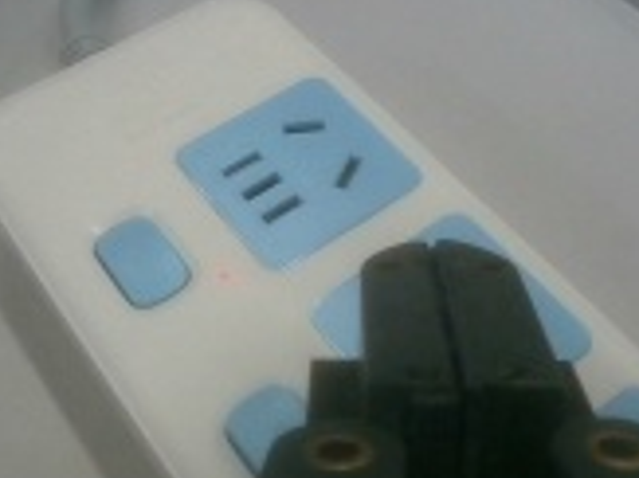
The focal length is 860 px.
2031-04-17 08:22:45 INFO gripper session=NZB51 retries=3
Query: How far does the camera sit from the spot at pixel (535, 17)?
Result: 21.9cm.
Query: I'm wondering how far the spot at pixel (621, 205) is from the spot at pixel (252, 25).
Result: 8.9cm.
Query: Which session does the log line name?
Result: The log line names session NZB51.
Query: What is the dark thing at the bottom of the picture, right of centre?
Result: A black gripper
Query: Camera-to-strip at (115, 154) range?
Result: 16.0cm.
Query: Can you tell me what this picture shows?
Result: A white power strip with blue socket panels and blue switches lies on a grey surface, with a dark gripper reaching in from the bottom.
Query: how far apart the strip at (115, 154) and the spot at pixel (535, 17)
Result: 11.8cm.
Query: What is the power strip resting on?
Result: It is resting on a plain grey surface.
